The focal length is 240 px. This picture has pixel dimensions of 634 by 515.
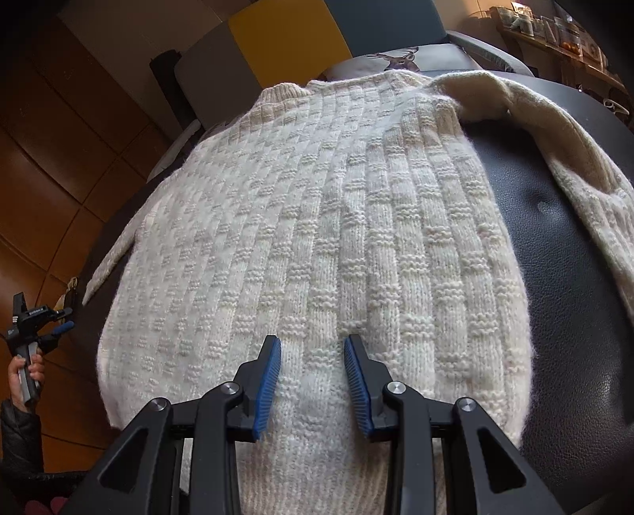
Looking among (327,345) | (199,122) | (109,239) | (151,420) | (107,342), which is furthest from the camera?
(199,122)

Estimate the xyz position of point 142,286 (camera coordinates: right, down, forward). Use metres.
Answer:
(-0.206, 0.011, 0.246)

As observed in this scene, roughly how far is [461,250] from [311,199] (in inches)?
4.74

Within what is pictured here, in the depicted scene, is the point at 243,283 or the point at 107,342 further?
the point at 107,342

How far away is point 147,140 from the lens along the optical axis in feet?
3.74

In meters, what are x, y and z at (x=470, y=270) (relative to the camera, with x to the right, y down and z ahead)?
(0.086, -0.003, 0.112)

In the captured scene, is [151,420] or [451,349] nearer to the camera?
[151,420]

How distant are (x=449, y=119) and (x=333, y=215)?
0.489 feet

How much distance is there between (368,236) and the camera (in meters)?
0.15

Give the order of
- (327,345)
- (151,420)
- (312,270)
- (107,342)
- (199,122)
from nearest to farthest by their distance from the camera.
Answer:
1. (151,420)
2. (327,345)
3. (312,270)
4. (107,342)
5. (199,122)

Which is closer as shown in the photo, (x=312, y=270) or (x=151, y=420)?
(x=151, y=420)

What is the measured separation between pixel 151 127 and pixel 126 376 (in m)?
1.71

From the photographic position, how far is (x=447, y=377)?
0.10 meters

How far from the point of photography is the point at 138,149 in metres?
1.09

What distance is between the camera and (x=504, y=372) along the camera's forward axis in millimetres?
82

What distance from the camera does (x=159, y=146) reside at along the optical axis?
123.7cm

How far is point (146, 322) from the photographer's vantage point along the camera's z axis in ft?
0.68

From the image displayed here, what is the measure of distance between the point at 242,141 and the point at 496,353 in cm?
38.7

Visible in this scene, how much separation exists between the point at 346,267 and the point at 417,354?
6.6 cm

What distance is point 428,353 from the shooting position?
10.5 centimetres

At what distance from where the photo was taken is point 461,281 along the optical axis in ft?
0.37

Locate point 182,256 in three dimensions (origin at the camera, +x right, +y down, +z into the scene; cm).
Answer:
(-13.8, -2.2, 23.4)

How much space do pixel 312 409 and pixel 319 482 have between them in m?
0.04
